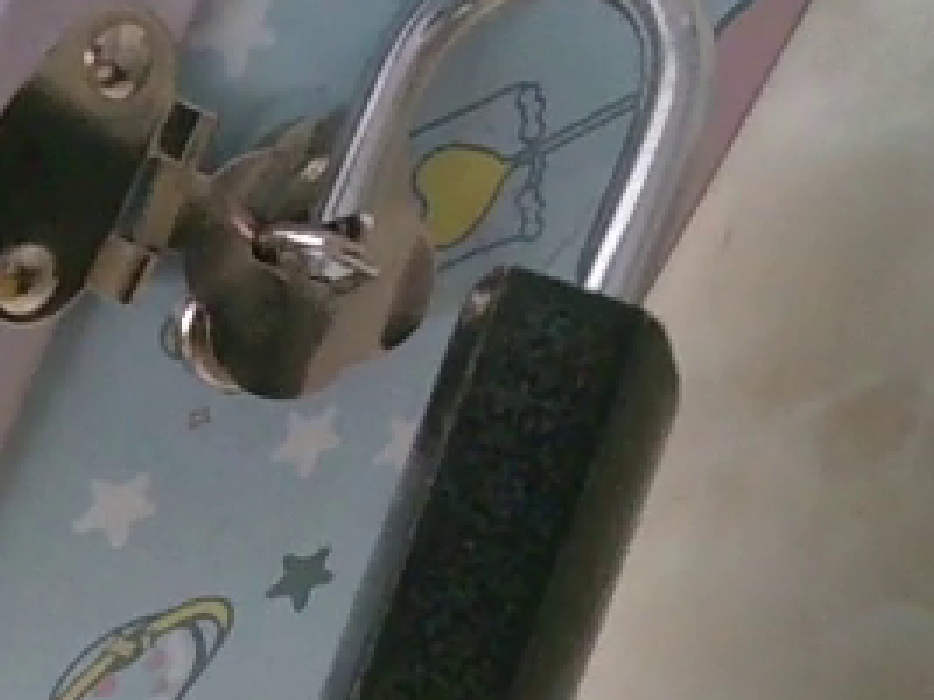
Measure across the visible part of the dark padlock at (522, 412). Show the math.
Real span ≈ 1.2 cm
Edges: (436, 384), (656, 455)
Apparent span = √((656 - 436)² + (455 - 384)²) = 231 px
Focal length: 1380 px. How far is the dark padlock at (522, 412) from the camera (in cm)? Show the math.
Distance from the camera = focal length · real span / apparent span = 1380 · 1.2 / 231 = 7.2 cm
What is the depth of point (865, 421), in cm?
11.6
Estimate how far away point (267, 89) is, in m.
0.10
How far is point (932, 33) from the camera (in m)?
0.12
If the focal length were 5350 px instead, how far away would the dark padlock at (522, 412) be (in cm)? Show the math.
Distance from the camera = focal length · real span / apparent span = 5350 · 1.2 / 231 = 27.8 cm
